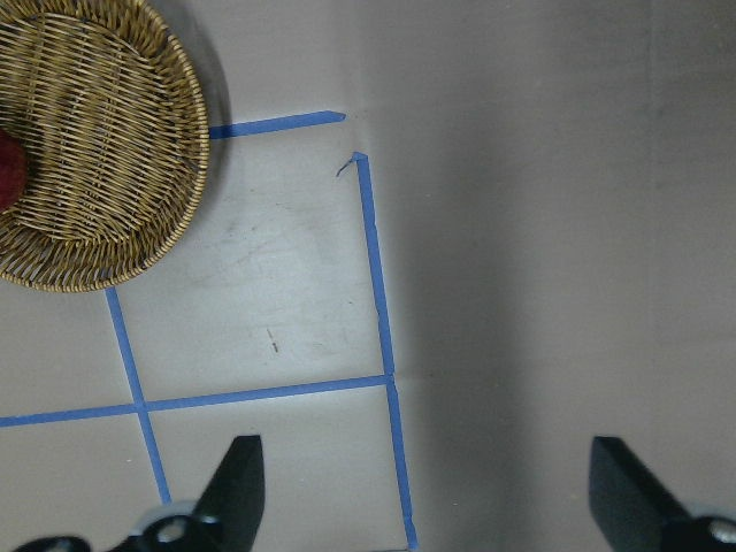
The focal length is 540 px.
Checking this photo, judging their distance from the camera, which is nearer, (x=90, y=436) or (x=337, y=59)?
(x=337, y=59)

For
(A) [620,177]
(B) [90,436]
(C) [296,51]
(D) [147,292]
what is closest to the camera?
(C) [296,51]

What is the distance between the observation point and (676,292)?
47.6 centimetres

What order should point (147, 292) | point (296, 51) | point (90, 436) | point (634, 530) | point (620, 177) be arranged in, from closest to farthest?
1. point (634, 530)
2. point (296, 51)
3. point (620, 177)
4. point (147, 292)
5. point (90, 436)

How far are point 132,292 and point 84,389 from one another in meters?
0.113

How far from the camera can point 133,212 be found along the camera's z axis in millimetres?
452

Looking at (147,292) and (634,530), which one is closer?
(634,530)

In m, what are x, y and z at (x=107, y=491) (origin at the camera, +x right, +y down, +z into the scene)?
(-0.273, 0.218, 0.539)

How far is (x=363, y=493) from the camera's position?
53.9 centimetres

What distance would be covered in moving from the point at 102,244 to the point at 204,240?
0.278 ft

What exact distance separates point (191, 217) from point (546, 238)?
30.4cm

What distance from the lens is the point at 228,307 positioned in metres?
0.482

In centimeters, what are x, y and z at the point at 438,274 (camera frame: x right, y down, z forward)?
(5.3, -0.1, 47.1)

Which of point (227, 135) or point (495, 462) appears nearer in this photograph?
point (227, 135)

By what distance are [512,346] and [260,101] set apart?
0.998ft

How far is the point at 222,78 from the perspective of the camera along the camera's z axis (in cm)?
42.5

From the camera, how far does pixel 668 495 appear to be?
0.108 meters

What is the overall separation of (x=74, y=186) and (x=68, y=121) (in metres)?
0.053

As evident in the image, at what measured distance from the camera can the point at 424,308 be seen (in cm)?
48.1

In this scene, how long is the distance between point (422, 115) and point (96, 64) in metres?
0.259

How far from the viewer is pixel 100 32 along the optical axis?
0.410m

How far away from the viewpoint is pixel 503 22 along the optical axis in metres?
0.411

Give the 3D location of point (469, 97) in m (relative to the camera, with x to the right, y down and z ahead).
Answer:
(0.073, -0.143, 0.428)
